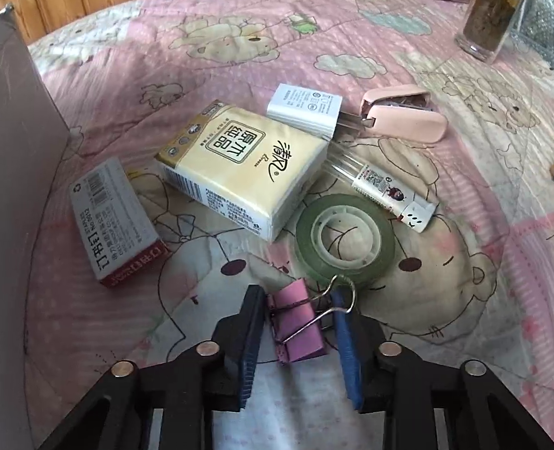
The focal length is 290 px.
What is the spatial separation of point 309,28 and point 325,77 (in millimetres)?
103

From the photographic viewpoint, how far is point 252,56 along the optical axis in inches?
8.51

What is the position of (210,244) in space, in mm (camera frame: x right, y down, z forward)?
(-31, 9, 133)

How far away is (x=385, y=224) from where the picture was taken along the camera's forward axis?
0.136 meters

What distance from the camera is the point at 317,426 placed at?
0.314 feet

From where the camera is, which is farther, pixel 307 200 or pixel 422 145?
pixel 422 145

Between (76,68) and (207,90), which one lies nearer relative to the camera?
(207,90)

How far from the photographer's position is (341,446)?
91 mm

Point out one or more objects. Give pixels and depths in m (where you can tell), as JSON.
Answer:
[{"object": "pink stapler", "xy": [405, 115], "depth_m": 0.161}, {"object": "green tape roll", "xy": [346, 238], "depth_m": 0.136}, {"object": "tissue pack", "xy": [245, 173], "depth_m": 0.126}, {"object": "clear tube", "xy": [387, 187]}, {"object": "pink binder clip", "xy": [298, 325], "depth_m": 0.110}, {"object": "white charger", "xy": [305, 104], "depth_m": 0.158}]

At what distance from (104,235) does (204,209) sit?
2.07 inches

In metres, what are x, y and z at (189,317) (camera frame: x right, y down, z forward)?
(-0.038, 0.040, 0.117)

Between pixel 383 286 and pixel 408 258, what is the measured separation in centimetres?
2.1

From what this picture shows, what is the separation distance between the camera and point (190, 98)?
18.7 centimetres

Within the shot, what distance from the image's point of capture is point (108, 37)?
0.253m

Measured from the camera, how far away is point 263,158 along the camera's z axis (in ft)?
0.425

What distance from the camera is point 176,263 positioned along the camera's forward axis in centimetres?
12.8

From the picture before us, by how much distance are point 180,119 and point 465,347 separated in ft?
0.703

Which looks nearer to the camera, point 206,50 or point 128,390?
point 128,390
